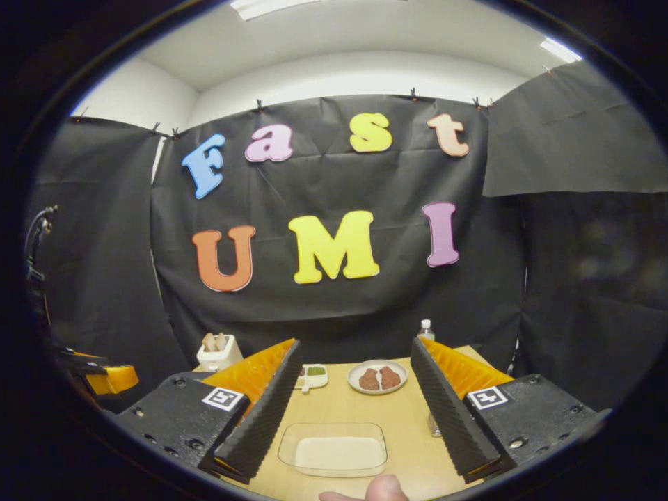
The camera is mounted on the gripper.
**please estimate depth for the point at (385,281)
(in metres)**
~0.919 m.

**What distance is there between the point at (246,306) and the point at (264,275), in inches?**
~6.9 in.

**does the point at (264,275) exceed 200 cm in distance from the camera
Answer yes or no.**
No.

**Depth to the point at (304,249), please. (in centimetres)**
~93.9 cm.

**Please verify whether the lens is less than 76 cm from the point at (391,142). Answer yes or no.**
No.

